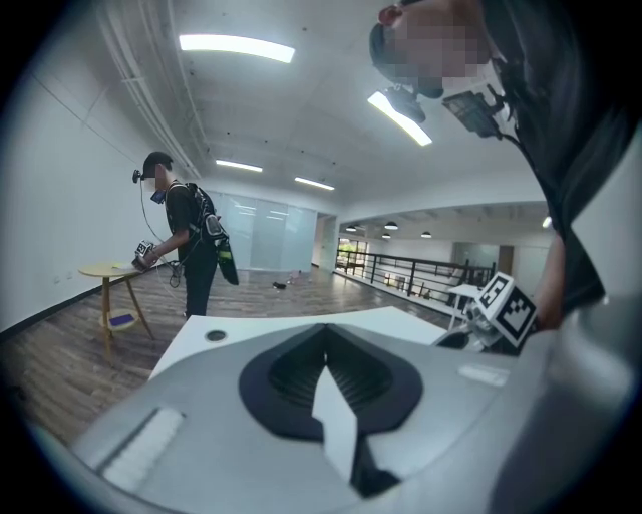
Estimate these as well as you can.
[request] Straight-line distance, point (228,166) to point (371,267)? Give it in cm. Leave out the unit.
[reply] 522
[request] Camera distance of point (228,166)? Give it in cm. Leave out the unit.
[reply] 370
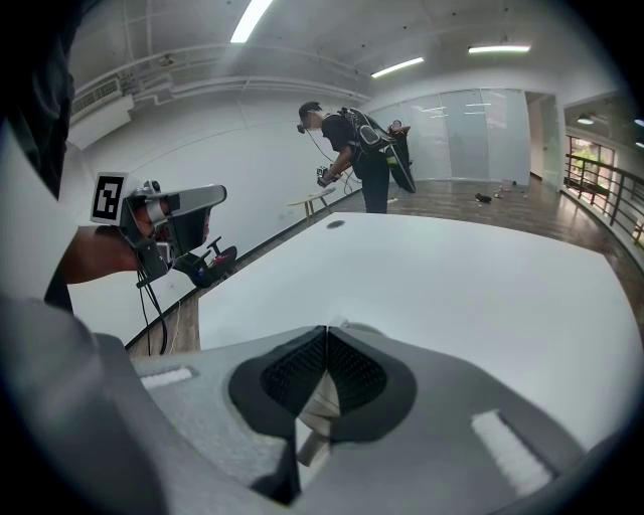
[request] Straight-line distance, point (345,203) to point (227,209)? Give it in cm. Leave out the unit.
[reply] 243
[request] Camera distance of point (315,177)? Give it in cm. Leave out the unit.
[reply] 298
